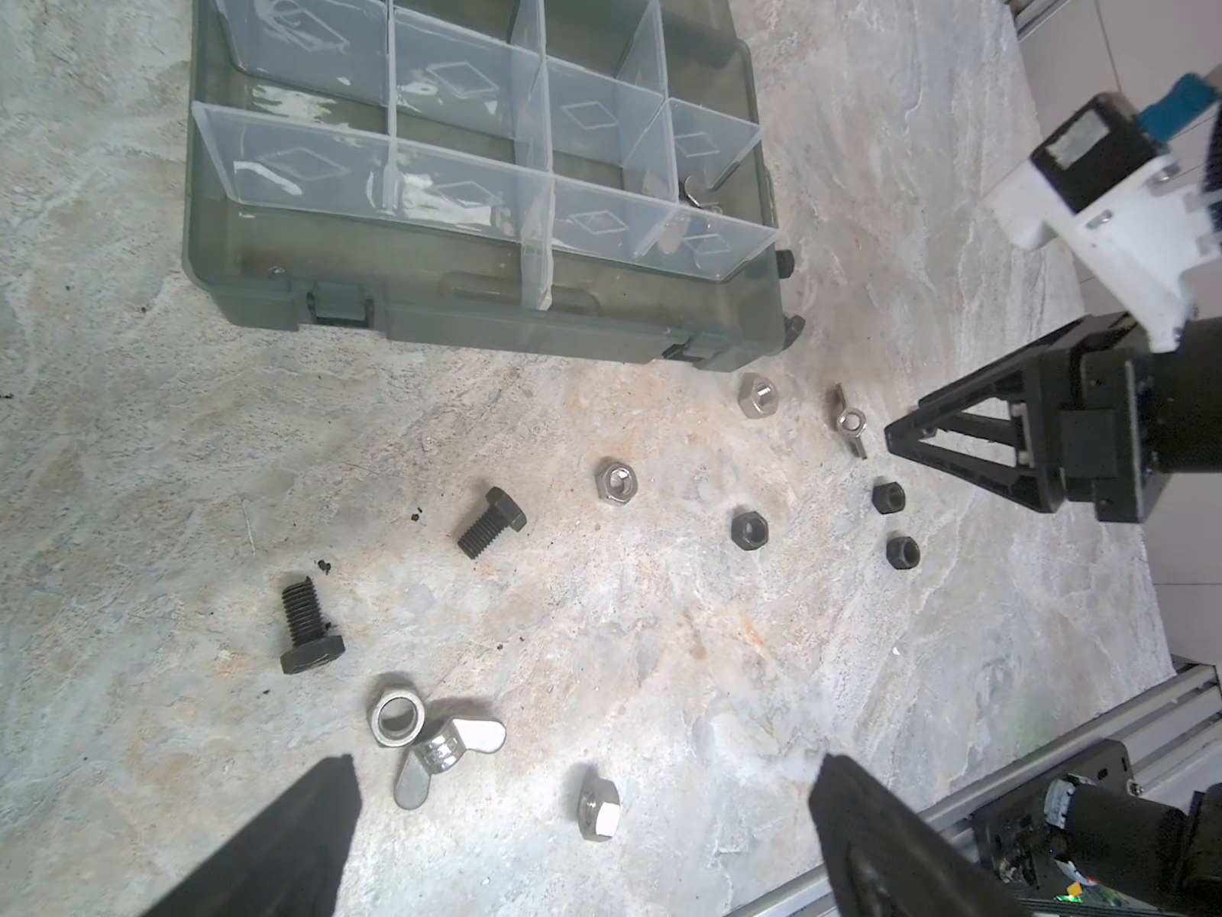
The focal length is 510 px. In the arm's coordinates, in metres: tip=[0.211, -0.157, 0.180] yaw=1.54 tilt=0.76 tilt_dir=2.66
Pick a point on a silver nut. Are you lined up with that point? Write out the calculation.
Silver nut: at (756, 393)
Going straight down, the gripper lands at: (444, 669)
Error right in the picture ≈ 0.198 m
Error up in the picture ≈ 0.159 m
Picture right, in the arm's axes = (cos(yaw), sin(yaw)) = (cos(1.54), sin(1.54)) = (0.031, 1.000)
Picture up, in the arm's axes = (-sin(yaw), cos(yaw)) = (-1.000, 0.031)
Move = error right · picture right + error up · picture up = 0.198 · (0.031, 1.000) + 0.159 · (-1.000, 0.031) = (-0.153, 0.203) m
New position = tip + move = (0.211, -0.157) + (-0.153, 0.203) = (0.058, 0.046) m
Distance to move = √((-0.153)² + 0.203²) = 0.254 m
Lined up (within 0.02 m)? 0.254 ≥ 0.02, so no
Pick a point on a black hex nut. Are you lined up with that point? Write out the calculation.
Black hex nut: at (751, 529)
Going straight down, the gripper lands at: (444, 669)
Error right in the picture ≈ 0.190 m
Error up in the picture ≈ 0.072 m
Picture right, in the arm's axes = (cos(yaw), sin(yaw)) = (cos(1.54), sin(1.54)) = (0.031, 1.000)
Picture up, in the arm's axes = (-sin(yaw), cos(yaw)) = (-1.000, 0.031)
Move = error right · picture right + error up · picture up = 0.190 · (0.031, 1.000) + 0.072 · (-1.000, 0.031) = (-0.066, 0.192) m
New position = tip + move = (0.211, -0.157) + (-0.066, 0.192) = (0.145, 0.035) m
Distance to move = √((-0.066)² + 0.192²) = 0.203 m
Lined up (within 0.02 m)? 0.203 ≥ 0.02, so no
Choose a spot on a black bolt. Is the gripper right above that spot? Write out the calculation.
Black bolt: at (501, 517)
Going straight down, the gripper lands at: (444, 669)
Error right in the picture ≈ 0.022 m
Error up in the picture ≈ 0.070 m
Picture right, in the arm's axes = (cos(yaw), sin(yaw)) = (cos(1.54), sin(1.54)) = (0.031, 1.000)
Picture up, in the arm's axes = (-sin(yaw), cos(yaw)) = (-1.000, 0.031)
Move = error right · picture right + error up · picture up = 0.022 · (0.031, 1.000) + 0.070 · (-1.000, 0.031) = (-0.069, 0.024) m
New position = tip + move = (0.211, -0.157) + (-0.069, 0.024) = (0.142, -0.133) m
Distance to move = √((-0.069)² + 0.024²) = 0.073 m
Lined up (within 0.02 m)? 0.073 ≥ 0.02, so no
